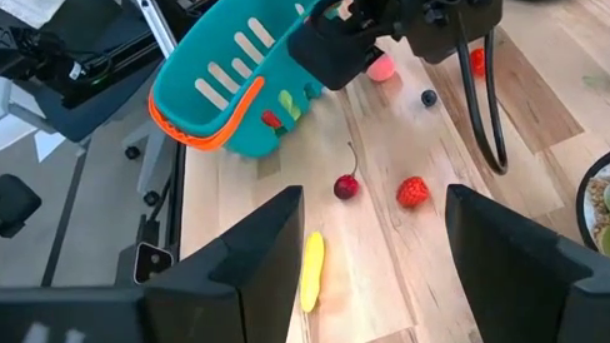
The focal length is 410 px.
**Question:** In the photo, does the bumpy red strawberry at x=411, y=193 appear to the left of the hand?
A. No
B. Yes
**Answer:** A

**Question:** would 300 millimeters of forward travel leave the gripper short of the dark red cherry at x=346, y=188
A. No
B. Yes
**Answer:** A

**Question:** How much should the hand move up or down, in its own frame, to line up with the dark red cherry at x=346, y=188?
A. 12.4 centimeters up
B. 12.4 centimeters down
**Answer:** B

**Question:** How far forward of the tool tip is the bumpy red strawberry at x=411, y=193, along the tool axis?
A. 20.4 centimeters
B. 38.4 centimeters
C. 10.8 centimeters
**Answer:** A

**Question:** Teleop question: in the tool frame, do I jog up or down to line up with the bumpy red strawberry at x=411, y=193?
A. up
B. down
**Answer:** B

